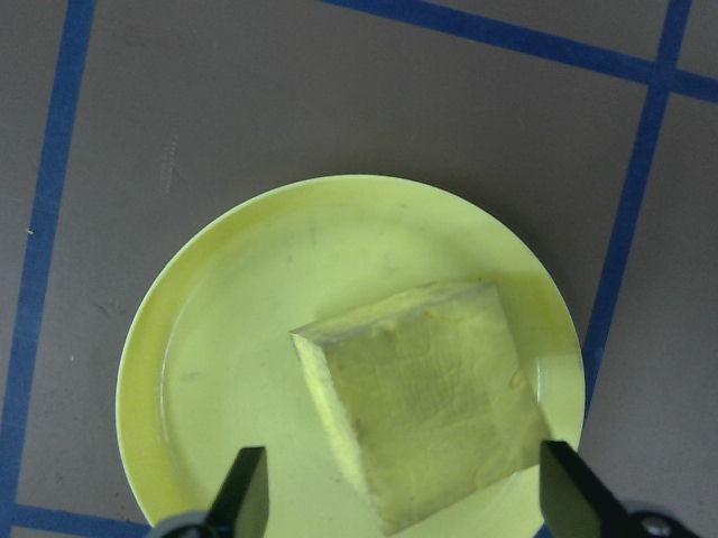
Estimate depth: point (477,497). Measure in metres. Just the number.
0.228
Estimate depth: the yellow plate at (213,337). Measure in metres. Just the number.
0.212
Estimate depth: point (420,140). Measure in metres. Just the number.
0.215
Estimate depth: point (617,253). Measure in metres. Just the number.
0.227
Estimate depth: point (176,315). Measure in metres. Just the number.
0.207
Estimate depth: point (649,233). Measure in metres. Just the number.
0.227
